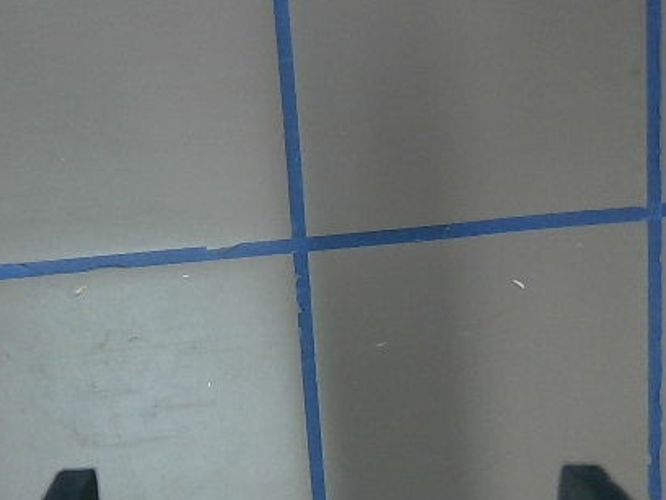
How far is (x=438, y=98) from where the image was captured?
1.692ft

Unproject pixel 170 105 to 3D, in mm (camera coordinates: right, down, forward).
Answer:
(-107, -95, 502)

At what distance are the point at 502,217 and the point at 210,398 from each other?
234mm

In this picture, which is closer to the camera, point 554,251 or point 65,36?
point 65,36

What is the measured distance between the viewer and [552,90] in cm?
52.1

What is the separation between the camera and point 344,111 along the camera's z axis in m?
0.511

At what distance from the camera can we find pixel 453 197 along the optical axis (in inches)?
20.56

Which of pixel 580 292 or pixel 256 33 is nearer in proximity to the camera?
pixel 256 33

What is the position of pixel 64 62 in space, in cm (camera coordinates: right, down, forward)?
(-17.6, -12.2, 49.4)

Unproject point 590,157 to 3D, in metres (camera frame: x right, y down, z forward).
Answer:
(0.170, -0.061, 0.527)

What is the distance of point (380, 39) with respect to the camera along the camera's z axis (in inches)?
20.05

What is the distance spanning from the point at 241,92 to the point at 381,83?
0.092 meters

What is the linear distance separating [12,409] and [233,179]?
223 millimetres

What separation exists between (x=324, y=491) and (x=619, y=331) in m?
0.233

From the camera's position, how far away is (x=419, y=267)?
52.4 centimetres

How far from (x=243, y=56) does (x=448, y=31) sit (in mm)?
134

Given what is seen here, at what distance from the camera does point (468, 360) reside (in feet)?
1.750

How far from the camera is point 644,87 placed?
0.525m

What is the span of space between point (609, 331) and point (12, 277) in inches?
16.20

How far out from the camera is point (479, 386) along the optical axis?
535 mm
